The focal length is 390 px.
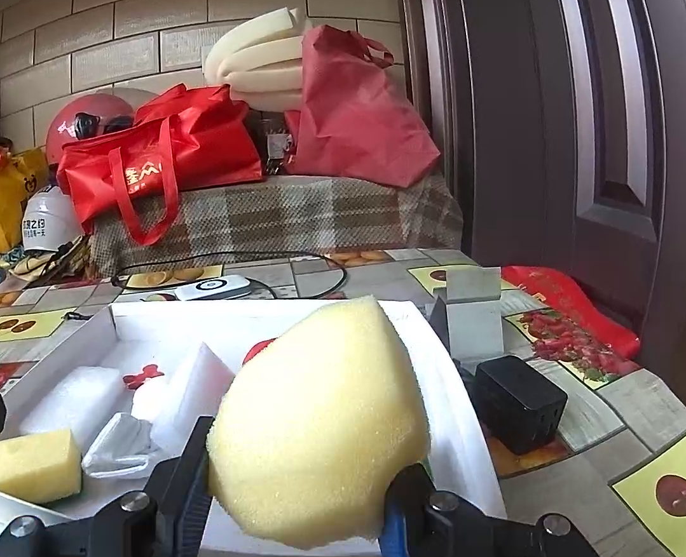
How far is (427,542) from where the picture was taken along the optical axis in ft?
0.209

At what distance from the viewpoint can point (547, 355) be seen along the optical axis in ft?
1.083

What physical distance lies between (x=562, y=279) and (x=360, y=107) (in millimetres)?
502

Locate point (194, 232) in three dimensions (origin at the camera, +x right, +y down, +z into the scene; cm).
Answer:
(-27.5, -9.0, 69.7)

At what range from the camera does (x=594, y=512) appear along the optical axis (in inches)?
6.37

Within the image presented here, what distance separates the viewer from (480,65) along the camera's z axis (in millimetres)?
671

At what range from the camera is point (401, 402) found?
0.087m

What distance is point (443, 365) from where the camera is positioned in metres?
0.253

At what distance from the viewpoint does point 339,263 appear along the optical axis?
0.597 meters

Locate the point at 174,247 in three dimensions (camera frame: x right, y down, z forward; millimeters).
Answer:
(-316, -65, 696)

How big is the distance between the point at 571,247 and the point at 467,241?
22.1cm

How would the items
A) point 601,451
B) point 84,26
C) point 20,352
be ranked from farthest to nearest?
point 84,26
point 20,352
point 601,451

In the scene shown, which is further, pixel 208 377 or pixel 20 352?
pixel 20 352

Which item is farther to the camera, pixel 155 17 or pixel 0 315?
pixel 155 17

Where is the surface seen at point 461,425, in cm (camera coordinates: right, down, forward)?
(6.9, 8.0, 20.3)

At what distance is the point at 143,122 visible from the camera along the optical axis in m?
0.684

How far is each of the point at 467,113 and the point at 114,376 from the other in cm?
75.8

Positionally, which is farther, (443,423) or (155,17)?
(155,17)

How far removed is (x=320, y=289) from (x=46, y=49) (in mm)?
1112

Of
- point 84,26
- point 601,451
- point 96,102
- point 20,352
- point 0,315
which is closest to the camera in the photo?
point 601,451

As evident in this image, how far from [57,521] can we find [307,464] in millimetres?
136

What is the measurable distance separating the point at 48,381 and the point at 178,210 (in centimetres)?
49.7

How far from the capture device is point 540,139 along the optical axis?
73.1 centimetres
